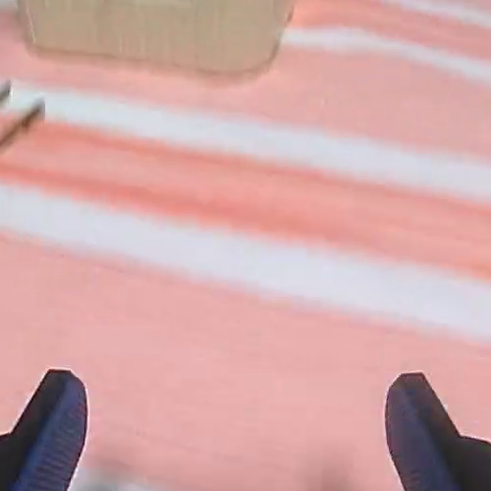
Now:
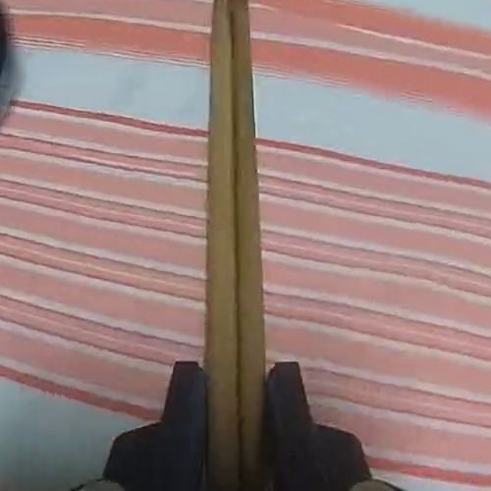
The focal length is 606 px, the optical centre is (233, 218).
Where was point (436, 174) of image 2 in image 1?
[85, 253]
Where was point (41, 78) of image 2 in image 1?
out of view
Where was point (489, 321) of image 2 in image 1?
[80, 348]
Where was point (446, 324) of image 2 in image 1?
[50, 347]
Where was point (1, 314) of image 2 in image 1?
out of view
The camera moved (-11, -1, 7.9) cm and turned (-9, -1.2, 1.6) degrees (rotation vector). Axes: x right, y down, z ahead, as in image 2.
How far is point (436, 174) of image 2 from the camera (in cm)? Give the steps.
Same point in image 1: (85, 253)
Lens distortion: too large to triangulate
Depth: about 15.9 cm
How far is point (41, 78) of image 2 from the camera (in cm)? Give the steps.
Same point in image 1: out of view, so can't triangulate
Depth: about 18.1 cm
